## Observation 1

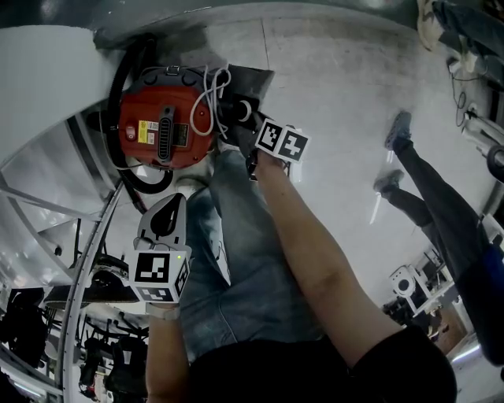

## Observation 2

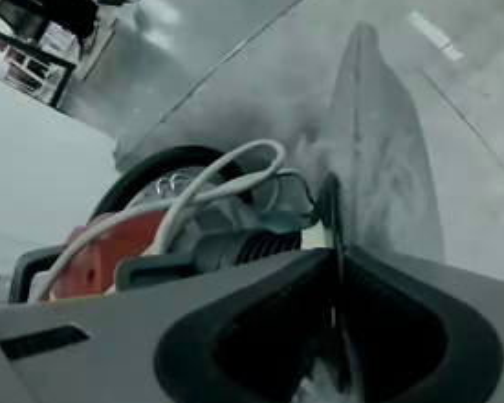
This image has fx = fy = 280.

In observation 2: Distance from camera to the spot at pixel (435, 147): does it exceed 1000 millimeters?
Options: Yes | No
No
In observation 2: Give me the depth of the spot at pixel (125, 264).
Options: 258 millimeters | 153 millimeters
153 millimeters
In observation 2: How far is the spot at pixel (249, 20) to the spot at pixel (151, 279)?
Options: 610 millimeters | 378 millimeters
378 millimeters
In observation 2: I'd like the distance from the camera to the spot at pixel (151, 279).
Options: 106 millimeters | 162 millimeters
162 millimeters
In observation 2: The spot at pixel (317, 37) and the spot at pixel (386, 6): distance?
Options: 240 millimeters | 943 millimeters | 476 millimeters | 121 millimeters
121 millimeters
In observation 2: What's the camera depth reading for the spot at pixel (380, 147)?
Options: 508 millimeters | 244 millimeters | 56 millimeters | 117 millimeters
117 millimeters
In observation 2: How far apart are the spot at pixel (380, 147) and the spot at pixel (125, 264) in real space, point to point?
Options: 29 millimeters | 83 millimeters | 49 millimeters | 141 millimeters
141 millimeters
